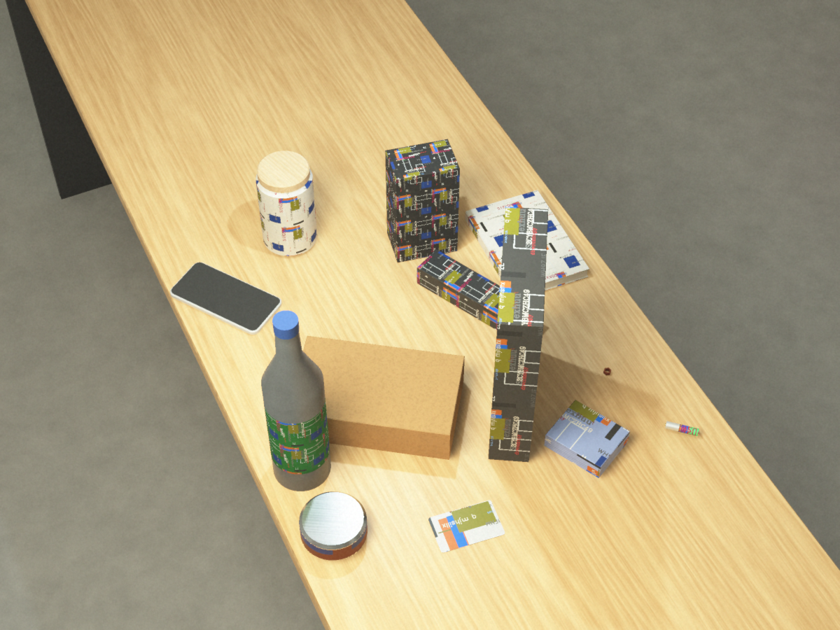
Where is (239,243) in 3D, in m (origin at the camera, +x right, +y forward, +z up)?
(-0.272, 2.082, 0.107)

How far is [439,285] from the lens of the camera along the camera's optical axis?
78.62 inches

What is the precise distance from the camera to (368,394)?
1.83m

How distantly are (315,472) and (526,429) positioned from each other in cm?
27.6

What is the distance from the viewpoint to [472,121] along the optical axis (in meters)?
2.26

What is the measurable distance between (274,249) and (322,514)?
481 millimetres

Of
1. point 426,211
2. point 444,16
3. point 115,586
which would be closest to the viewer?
point 426,211

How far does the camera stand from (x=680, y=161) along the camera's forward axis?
3257 mm

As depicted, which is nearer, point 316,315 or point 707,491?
point 707,491

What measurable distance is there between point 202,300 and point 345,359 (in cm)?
26.3

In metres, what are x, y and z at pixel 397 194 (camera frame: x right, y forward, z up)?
(-0.031, 1.949, 0.169)

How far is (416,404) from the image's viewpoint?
5.965 ft

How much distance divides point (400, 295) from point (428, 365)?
0.19 meters

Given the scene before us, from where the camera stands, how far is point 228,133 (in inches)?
88.18

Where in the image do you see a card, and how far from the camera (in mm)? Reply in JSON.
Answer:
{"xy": [466, 526], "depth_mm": 1765}

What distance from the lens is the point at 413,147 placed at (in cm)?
196.9

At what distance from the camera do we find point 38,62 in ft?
9.46

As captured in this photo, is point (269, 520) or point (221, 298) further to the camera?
point (269, 520)
